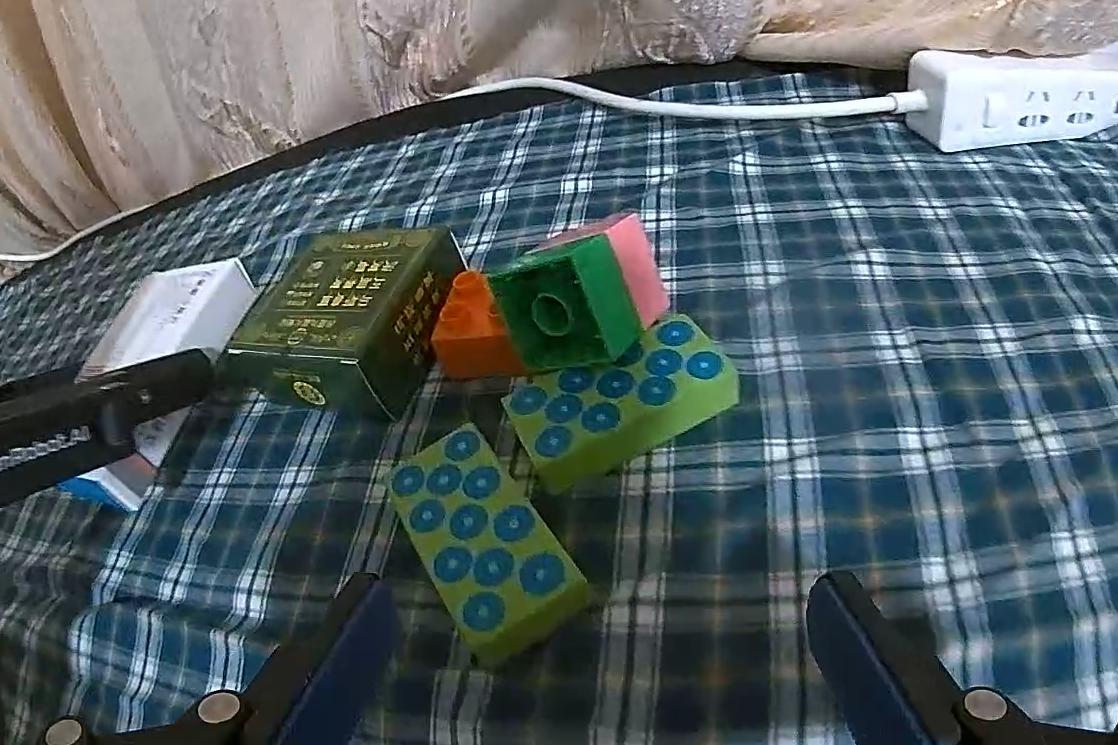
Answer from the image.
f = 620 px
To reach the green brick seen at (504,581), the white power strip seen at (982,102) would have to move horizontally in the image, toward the left.
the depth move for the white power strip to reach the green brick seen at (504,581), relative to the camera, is closer
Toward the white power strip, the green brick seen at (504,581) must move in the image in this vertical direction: up.
